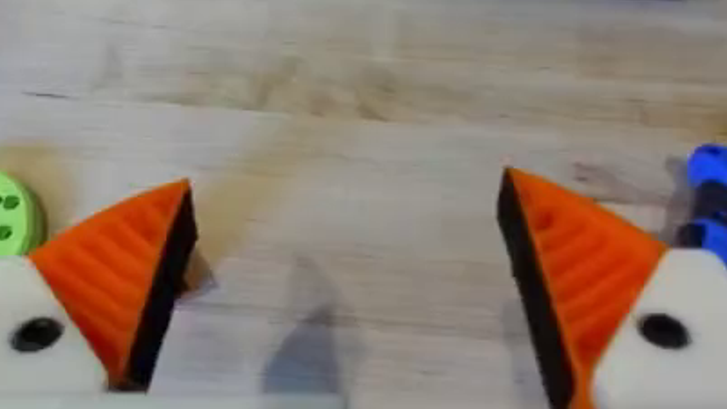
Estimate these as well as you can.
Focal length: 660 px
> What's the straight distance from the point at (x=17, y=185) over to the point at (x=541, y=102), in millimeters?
Looks like 345 millimeters.
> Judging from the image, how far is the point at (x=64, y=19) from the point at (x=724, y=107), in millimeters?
It's about 470 millimeters.
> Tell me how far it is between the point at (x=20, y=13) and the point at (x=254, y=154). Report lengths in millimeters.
Looks like 213 millimeters.
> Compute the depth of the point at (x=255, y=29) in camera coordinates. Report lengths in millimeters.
Roughly 468 millimeters.
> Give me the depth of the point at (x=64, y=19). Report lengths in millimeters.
Estimated at 468 millimeters.
